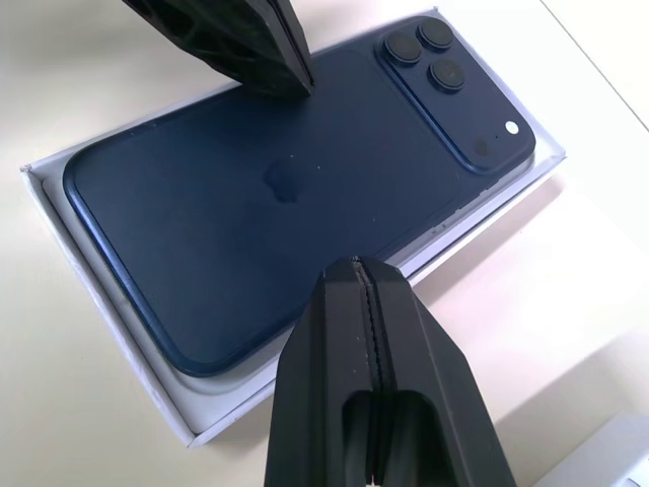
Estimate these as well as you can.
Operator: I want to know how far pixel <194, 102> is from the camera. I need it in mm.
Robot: 124mm.
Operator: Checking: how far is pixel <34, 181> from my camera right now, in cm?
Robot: 11.1cm.
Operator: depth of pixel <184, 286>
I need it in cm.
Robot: 10.3cm.
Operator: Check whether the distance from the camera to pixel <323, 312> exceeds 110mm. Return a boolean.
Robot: False
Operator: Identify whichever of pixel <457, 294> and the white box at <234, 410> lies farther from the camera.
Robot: Pixel <457, 294>.
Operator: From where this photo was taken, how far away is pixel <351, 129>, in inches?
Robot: 5.3in.
